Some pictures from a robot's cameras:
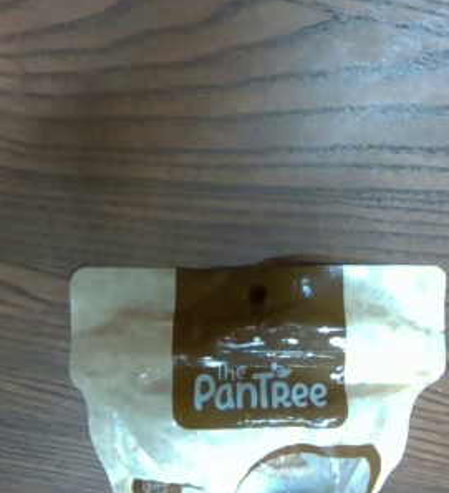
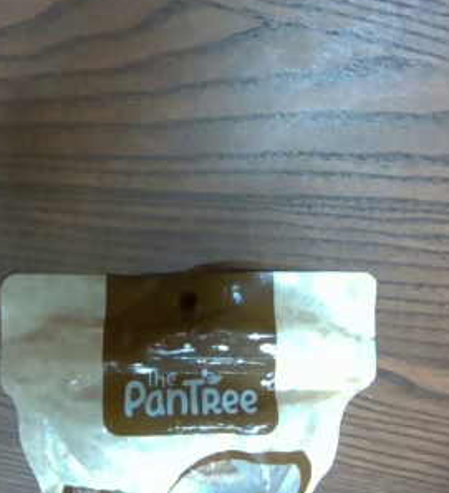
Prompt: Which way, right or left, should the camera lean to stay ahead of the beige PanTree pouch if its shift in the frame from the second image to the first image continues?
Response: right

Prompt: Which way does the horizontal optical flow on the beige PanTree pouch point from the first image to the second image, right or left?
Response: left

